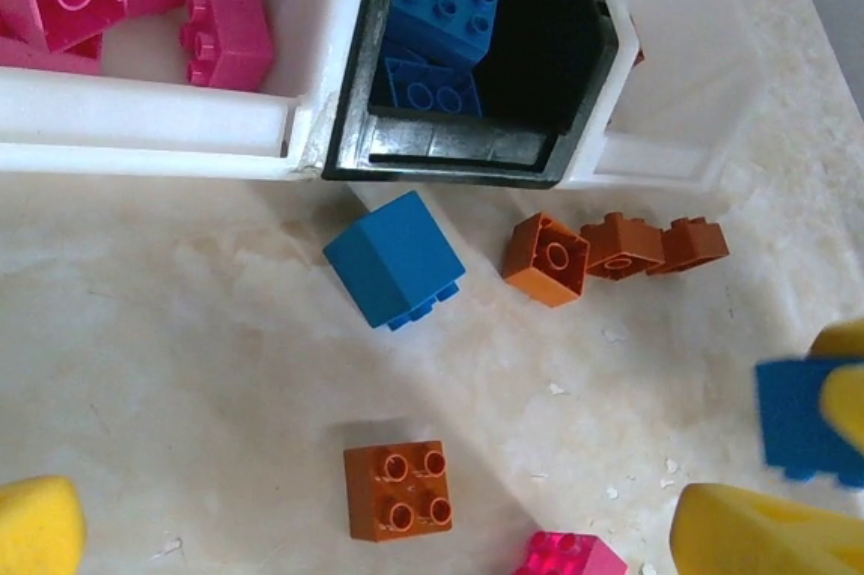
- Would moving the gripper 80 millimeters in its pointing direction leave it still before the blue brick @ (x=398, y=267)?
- yes
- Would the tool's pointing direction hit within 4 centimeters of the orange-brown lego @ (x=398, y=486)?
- no
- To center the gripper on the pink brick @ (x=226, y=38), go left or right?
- left
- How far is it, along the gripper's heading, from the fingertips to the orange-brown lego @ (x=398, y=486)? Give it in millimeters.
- 86 millimeters
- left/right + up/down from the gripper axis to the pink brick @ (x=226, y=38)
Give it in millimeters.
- 53 millimeters to the left / 62 millimeters up
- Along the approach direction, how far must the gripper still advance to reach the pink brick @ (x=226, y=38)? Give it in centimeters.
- 15.6 centimeters
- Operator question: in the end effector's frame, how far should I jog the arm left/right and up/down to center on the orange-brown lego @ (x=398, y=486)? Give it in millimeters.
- 7 millimeters to the right / 78 millimeters down
